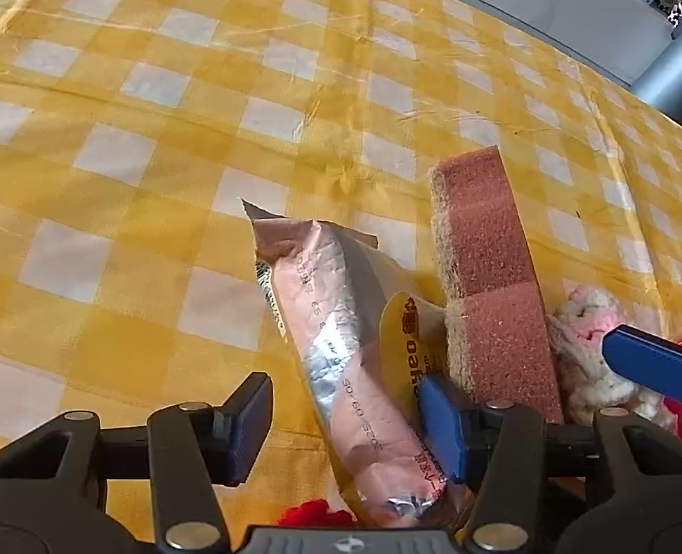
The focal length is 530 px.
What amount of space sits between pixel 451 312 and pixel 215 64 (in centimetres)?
18.1

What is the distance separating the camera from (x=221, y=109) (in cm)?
23.9

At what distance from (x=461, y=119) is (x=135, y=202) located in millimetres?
205

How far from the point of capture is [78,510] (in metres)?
0.06

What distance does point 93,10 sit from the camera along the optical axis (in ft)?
0.79

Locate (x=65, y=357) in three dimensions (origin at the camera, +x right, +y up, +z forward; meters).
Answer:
(-0.091, -0.027, 0.157)

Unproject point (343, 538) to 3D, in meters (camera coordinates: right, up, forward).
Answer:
(0.000, -0.034, 0.062)

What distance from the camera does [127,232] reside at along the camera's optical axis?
189 mm

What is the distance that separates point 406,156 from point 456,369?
0.15 m

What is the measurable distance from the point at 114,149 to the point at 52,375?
0.331 ft

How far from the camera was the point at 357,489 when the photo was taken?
0.448 ft

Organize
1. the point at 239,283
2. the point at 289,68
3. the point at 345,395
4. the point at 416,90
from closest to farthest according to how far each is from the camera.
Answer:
the point at 345,395, the point at 239,283, the point at 289,68, the point at 416,90

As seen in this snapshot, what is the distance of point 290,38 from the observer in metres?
0.29

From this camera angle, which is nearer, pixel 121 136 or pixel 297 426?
pixel 297 426

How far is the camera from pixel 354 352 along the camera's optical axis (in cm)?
14.5

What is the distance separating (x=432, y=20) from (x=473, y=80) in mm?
72

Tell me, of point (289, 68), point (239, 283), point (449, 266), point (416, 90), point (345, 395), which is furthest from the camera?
point (416, 90)

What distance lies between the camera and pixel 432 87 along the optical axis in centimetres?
31.5

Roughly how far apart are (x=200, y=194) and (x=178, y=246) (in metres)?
0.03

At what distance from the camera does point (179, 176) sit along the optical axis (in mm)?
210

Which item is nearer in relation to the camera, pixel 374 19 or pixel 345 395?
pixel 345 395

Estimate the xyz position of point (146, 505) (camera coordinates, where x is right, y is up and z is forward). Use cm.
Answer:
(-5.9, -7.0, 14.2)
